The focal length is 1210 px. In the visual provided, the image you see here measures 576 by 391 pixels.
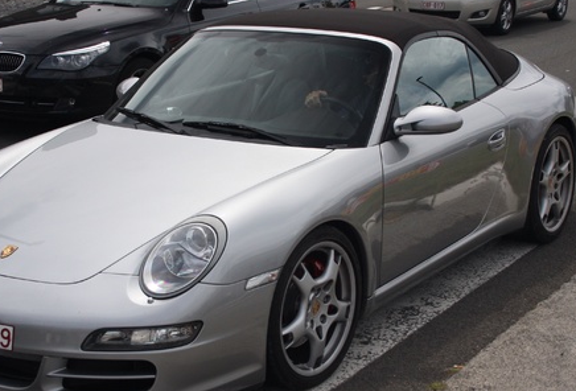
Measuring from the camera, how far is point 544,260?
7.13 m

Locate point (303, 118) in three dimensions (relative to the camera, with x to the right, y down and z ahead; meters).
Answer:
(0.07, -0.37, 5.80)

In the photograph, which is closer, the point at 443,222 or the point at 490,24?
the point at 443,222

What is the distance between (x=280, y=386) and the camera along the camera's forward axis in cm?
510

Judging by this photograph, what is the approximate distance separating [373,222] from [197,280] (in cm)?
113

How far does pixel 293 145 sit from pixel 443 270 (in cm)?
142

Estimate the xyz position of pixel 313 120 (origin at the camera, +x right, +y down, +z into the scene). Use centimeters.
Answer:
(12, -36, 578)

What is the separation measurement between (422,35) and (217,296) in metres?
2.37

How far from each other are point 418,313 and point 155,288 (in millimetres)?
2000

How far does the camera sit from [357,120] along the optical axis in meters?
5.75

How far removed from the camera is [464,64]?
22.0 feet

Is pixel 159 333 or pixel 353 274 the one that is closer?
pixel 159 333

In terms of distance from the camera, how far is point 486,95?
6.74 meters

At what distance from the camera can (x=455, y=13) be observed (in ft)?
61.7

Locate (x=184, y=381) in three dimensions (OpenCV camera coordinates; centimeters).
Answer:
(-40, 71, 463)

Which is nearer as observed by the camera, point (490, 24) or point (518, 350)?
point (518, 350)

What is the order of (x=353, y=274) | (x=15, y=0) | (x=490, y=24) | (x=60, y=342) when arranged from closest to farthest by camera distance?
1. (x=60, y=342)
2. (x=353, y=274)
3. (x=490, y=24)
4. (x=15, y=0)

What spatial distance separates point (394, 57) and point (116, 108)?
1483 millimetres

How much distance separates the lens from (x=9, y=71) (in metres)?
10.6

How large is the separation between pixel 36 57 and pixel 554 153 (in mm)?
5031

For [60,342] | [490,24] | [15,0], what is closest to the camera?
[60,342]

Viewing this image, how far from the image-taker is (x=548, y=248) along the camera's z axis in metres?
7.35

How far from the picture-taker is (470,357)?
18.5 ft
